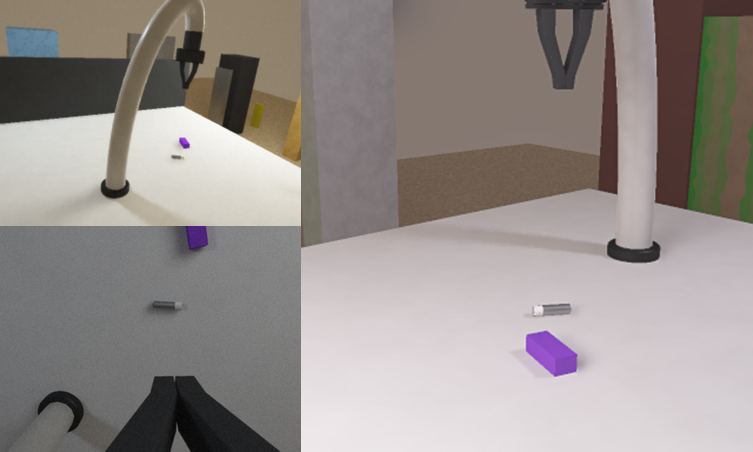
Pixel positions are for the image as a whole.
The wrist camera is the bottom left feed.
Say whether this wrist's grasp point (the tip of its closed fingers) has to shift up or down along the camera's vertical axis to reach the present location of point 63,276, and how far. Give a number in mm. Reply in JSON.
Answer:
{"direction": "up", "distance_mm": 138}

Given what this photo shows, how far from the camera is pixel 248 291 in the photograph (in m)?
0.379

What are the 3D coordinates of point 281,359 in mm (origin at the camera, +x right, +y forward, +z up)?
(249, 411, -38)

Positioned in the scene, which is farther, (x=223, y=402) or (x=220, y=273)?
(x=223, y=402)

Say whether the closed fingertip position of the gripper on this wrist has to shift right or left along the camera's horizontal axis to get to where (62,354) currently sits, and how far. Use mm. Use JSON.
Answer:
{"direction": "left", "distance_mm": 185}

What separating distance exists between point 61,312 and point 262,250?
0.369 meters

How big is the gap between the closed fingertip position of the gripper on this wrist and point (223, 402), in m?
0.372

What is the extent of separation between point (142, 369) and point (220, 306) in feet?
0.619

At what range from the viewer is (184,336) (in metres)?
0.406

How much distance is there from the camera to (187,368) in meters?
0.424

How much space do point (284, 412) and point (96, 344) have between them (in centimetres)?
40.5

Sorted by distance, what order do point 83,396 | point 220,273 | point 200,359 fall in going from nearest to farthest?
1. point 220,273
2. point 200,359
3. point 83,396

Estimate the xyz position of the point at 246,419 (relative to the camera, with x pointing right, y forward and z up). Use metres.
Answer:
(0.199, 0.450, -0.168)

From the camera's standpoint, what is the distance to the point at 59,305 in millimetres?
398

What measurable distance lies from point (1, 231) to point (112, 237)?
0.190 metres

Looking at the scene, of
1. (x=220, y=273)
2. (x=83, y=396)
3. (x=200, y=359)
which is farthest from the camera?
(x=83, y=396)

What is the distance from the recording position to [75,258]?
0.374 meters

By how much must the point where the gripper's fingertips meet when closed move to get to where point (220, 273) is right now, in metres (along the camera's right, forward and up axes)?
(0.108, 0.262, 0.140)

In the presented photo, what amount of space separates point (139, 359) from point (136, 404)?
102mm

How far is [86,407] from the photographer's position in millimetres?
456

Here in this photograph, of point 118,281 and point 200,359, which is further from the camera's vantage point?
point 200,359

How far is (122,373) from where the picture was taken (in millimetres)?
431

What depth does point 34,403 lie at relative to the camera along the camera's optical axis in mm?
458

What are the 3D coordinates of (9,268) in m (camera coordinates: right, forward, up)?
(-0.249, 0.383, 0.125)

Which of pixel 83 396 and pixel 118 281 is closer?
pixel 118 281

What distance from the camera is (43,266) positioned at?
380mm

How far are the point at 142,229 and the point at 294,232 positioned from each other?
0.248m
